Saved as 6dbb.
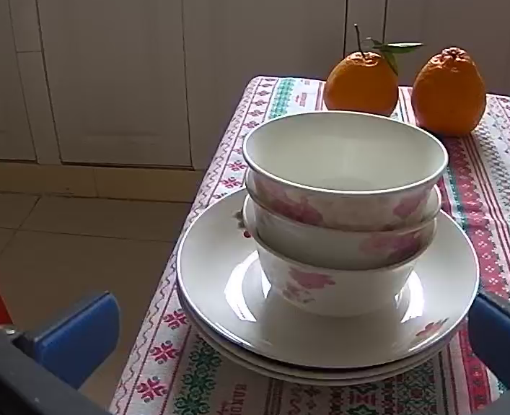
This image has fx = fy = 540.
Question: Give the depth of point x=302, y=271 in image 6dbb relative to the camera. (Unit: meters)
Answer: about 0.263 metres

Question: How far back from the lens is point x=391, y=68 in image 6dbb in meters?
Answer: about 0.534 metres

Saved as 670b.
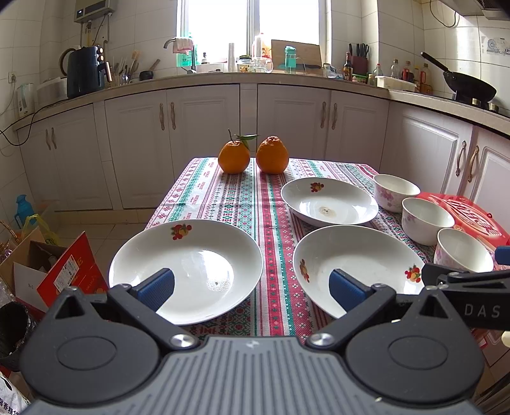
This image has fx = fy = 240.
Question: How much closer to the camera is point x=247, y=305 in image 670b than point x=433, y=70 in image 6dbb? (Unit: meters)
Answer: 0.267 metres

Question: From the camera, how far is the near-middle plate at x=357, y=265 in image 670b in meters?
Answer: about 0.291 metres

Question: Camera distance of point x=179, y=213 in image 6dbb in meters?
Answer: about 1.402 metres

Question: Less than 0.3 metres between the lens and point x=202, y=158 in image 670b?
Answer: no

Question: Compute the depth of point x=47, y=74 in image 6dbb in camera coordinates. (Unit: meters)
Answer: about 1.264 metres

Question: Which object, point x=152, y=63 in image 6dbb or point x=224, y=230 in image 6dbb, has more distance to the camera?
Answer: point x=152, y=63 in image 6dbb

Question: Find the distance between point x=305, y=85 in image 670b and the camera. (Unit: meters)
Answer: about 1.014 metres

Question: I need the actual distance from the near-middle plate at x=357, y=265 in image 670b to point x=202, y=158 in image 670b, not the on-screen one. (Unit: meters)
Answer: about 0.536 metres

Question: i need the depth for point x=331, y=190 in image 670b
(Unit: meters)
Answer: about 0.472 metres

